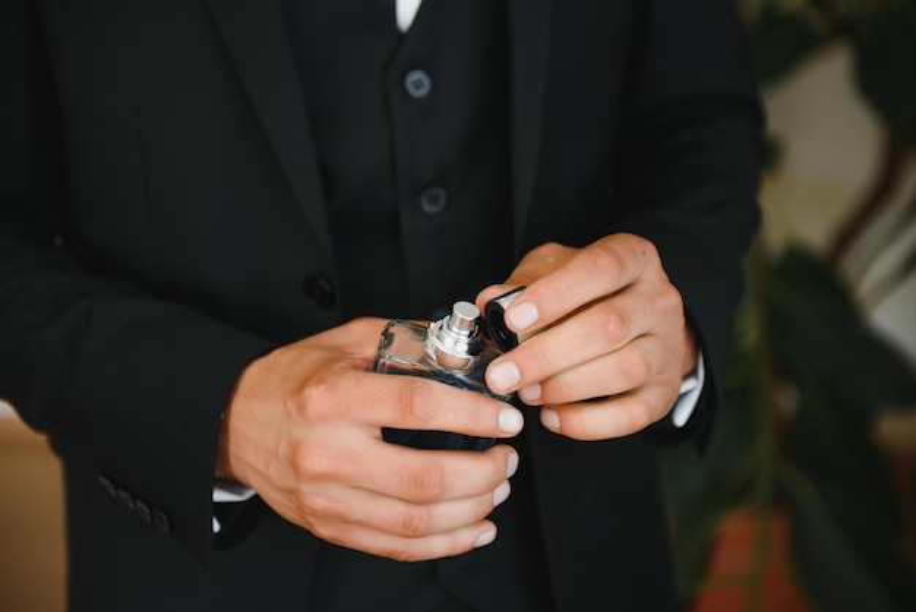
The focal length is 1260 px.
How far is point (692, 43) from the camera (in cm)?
93.6
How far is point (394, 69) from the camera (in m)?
0.80
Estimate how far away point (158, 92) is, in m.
0.79
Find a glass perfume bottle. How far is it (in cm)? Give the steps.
Pixel: (439, 363)
Edge pixels: (439, 319), (442, 447)
Size in the image = √((442 - 439)² + (447 - 319)²) = 128 px
Physical size ≈ 6.8 cm
Distance = focal length × physical size / size in the image = 1260 × 6.8 / 128 = 66.9 cm
